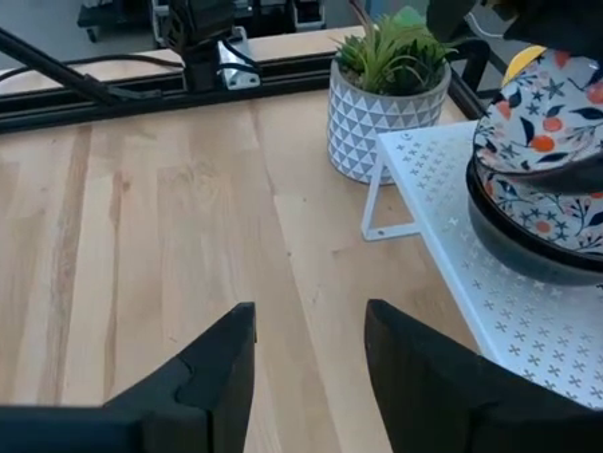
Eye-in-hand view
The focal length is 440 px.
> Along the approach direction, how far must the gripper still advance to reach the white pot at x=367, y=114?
39.1 centimeters.
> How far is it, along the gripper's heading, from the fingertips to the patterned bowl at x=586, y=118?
15.2 centimeters.
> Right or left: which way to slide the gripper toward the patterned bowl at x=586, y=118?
Right.
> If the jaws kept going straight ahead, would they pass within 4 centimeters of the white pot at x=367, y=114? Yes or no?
No.
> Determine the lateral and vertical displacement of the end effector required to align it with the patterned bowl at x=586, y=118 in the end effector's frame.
Right by 16.6 centimeters; up by 3.7 centimeters.
